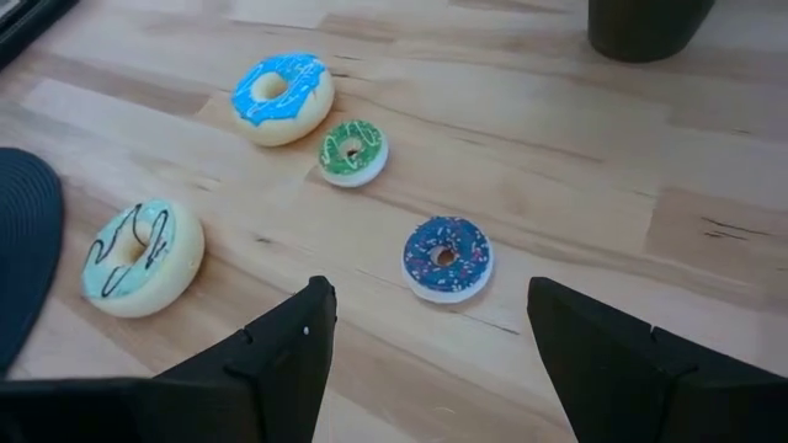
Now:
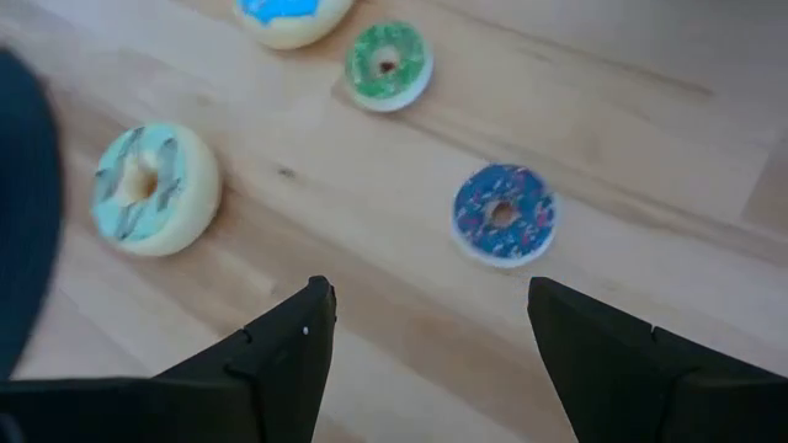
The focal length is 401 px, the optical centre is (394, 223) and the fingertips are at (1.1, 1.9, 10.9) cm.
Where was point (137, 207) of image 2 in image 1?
[124, 268]
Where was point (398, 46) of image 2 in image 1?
[360, 136]
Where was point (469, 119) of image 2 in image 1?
[418, 189]
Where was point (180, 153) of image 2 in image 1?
[170, 220]
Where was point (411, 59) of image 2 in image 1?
[370, 144]
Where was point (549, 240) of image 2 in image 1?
[486, 276]
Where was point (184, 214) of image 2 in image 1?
[167, 272]
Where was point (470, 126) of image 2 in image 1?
[419, 194]
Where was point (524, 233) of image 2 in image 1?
[462, 268]
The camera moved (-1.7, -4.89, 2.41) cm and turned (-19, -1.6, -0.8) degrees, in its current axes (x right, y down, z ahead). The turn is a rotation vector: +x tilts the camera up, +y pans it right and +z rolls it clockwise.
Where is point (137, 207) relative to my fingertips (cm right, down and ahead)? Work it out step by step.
In image 1: (124, 268)
Lens distortion: small
Corrected for the turn = (124, 268) rotated by (19, 1.6, 0.8) degrees = (135, 130)
Parallax in y = 130 − 207 = -77 px
Pixels from centre = 130 − 223 = -93 px
Depth = (focal length × move down − pixels from centre × move ahead) ÷ parallax = (401 × (-4.89) − (-93) × 2.41) ÷ (-77) = (-1960.89 − (-224.13)) ÷ (-77) = -1736.76 ÷ (-77) = 22.6 cm
Right of the camera ≈ -14.7 cm
Down from the camera ≈ -0.9 cm
From the fingertips = (right, down, depth) − fingertips = (-14.7, -0.9, 22.6) − (1.1, 1.9, 10.9) = (-15.8, -2.8, 11.7) cm
Is that point where the fingertips would close? no
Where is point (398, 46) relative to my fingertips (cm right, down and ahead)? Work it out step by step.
In image 1: (360, 136)
Lens distortion: small
Corrected for the turn = (360, 136) rotated by (19, 1.6, 0.8) degrees = (370, -20)
Parallax in y = -20 − 46 = -66 px
Pixels from centre = -20 − 223 = -243 px
Depth = (focal length × move down − pixels from centre × move ahead) ÷ parallax = (401 × (-4.89) − (-243) × 2.41) ÷ (-66) = (-1960.89 − (-585.63)) ÷ (-66) = -1375.26 ÷ (-66) = 20.8 cm
Right of the camera = (x − centre x) × depth ÷ focal length = (398 − 394) × 20.8 ÷ 401 = 0.2 cm
Down from the camera = (y − centre y) × depth ÷ focal length = (46 − 223) × 20.8 ÷ 401 = -9.2 cm
From the fingertips = (right, down, depth) − fingertips = (0.2, -9.2, 20.8) − (1.1, 1.9, 10.9) = (-0.9, -11.1, 9.9) cm
Is that point where the fingertips would close? no
